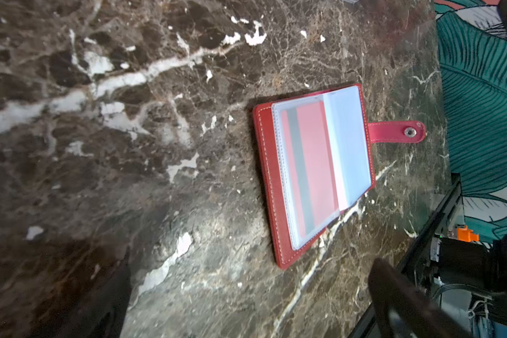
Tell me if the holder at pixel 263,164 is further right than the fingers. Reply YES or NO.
YES
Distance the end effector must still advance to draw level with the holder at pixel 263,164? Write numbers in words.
Three inches
